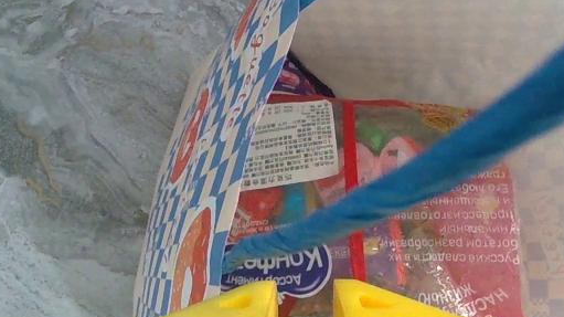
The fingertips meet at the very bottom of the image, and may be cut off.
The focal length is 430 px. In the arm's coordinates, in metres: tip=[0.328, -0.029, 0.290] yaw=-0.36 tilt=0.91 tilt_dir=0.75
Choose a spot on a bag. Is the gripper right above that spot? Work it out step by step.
Bag: at (459, 3)
Going straight down, the gripper lands at: (118, 294)
Offset right in the picture ≈ 0.143 m
Offset up in the picture ≈ 0.167 m
Picture right, in the arm's axes = (cos(yaw), sin(yaw)) = (cos(-0.36), sin(-0.36)) = (0.936, -0.352)
Picture up, in the arm's axes = (-sin(yaw), cos(yaw)) = (0.352, 0.936)
Move = offset right · picture right + offset up · picture up = 0.143 · (0.936, -0.352) + 0.167 · (0.352, 0.936) = (0.193, 0.106) m
New position = tip + move = (0.328, -0.029) + (0.193, 0.106) = (0.521, 0.077) m
Length of the move = √(0.193² + 0.106²) = 0.220 m
Lined up (within 0.02 m)? 0.220 ≥ 0.02, so no
